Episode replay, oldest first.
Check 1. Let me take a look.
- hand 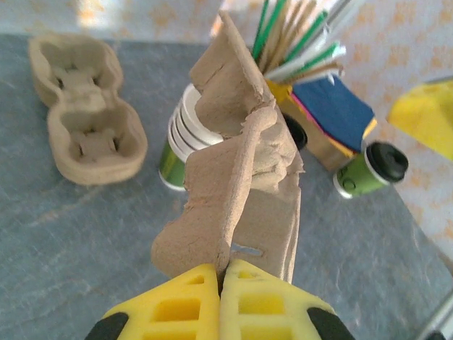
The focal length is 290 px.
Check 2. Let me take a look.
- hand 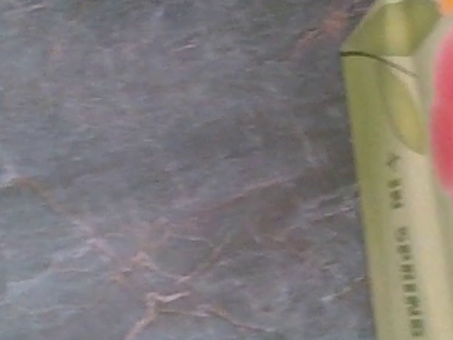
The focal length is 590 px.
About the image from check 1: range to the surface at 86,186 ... 381 millimetres
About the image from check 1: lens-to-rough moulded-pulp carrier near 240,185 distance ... 96 millimetres
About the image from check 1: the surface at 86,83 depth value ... 405 millimetres
